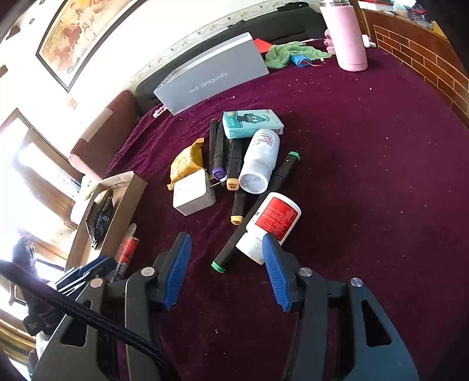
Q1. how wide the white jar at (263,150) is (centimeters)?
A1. 3.3 cm, roughly.

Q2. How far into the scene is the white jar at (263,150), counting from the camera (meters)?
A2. The camera is 0.180 m from the white jar at (263,150).

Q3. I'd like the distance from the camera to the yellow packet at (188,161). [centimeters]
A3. Roughly 24.3 cm.

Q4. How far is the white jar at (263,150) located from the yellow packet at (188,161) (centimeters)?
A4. Around 11.0 cm.

